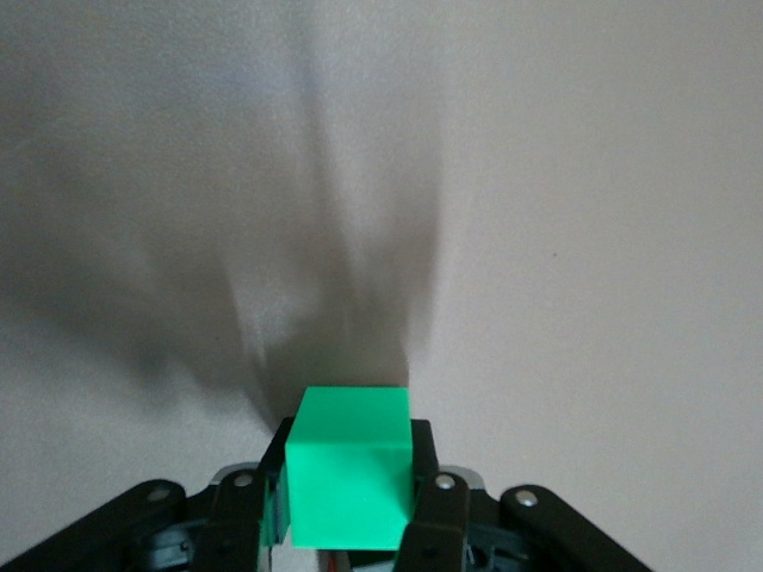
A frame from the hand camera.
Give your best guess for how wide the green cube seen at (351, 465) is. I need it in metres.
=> roughly 0.033 m
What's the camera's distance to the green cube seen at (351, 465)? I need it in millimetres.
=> roughly 122 mm
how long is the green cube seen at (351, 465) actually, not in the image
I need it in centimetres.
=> roughly 4.8 cm
